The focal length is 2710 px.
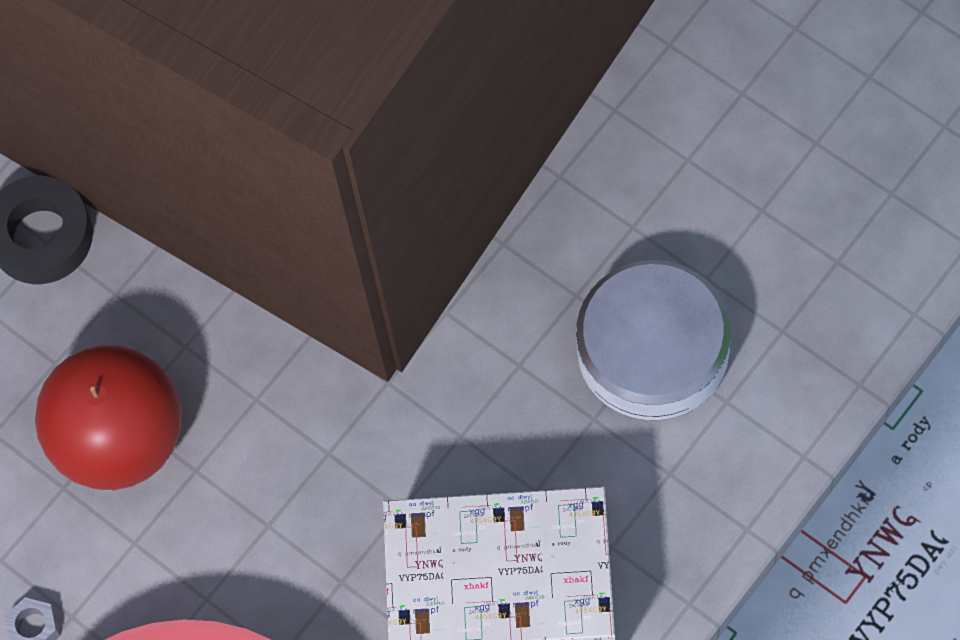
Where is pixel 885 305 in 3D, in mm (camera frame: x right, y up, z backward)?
(228, 8, -1524)

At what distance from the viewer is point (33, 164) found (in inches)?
61.58

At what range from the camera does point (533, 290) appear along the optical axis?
1539mm

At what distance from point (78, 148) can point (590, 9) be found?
0.290 metres

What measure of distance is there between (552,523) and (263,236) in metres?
0.213

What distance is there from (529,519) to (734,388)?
6.23 inches

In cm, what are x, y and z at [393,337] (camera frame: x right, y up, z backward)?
(-4.7, -0.9, -147.3)

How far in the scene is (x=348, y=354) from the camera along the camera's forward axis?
59.89 inches

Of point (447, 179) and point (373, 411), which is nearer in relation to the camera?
point (447, 179)

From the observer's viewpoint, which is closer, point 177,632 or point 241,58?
point 241,58

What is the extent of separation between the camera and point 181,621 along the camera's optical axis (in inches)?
56.19

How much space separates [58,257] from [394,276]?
23.3 cm

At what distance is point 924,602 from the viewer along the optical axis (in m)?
2.324

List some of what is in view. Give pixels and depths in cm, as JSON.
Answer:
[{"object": "can", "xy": [653, 340], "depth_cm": 148.7}]

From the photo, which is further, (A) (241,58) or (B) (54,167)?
(B) (54,167)

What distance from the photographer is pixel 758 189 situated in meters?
1.553

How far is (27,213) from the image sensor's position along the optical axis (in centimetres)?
157.0

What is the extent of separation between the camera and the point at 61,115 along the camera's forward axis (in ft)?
4.724
